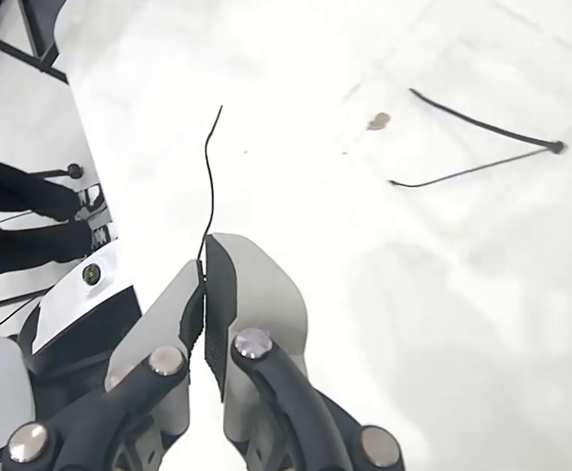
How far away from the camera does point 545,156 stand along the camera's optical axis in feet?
0.690

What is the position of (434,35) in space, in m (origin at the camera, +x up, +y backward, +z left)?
(0.120, -0.240, -0.090)

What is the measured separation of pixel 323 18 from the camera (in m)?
0.273

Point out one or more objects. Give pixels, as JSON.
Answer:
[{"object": "clear sheet", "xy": [506, 60]}, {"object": "thin black zip tie", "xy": [210, 173]}]

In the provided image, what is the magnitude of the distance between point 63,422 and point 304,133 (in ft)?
0.778

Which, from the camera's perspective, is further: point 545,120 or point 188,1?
point 188,1

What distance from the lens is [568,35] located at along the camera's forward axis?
8.33 inches

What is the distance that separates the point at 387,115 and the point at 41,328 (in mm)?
907

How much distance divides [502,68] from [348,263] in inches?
5.60

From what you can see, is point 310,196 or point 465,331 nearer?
point 465,331

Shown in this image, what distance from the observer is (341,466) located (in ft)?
0.216

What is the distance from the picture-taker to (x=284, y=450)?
0.071 metres

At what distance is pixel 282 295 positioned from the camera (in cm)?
9.3

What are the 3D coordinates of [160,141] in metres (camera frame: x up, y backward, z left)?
(0.083, -0.330, 0.119)

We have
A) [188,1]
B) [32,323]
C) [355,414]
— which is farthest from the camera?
[32,323]

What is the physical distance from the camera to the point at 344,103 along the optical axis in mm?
260

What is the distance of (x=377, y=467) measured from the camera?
6.9 centimetres
